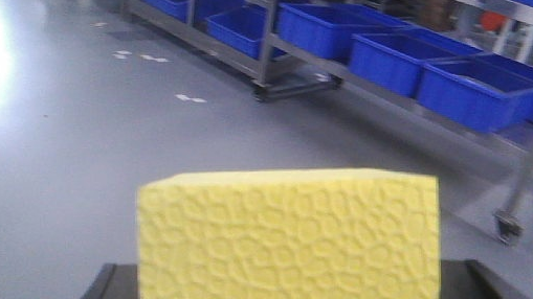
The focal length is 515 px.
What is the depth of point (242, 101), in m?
2.83
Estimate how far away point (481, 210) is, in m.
2.26
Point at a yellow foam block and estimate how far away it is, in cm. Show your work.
Location: (286, 237)
Opposite edges: (139, 296), (438, 296)
Span in pixels = 438 - 139 = 299 px
Physical span: about 5.3 cm
Depth = focal length * physical span / span in pixels = 515 * 5.3 / 299 = 9.1 cm
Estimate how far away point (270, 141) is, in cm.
246.6
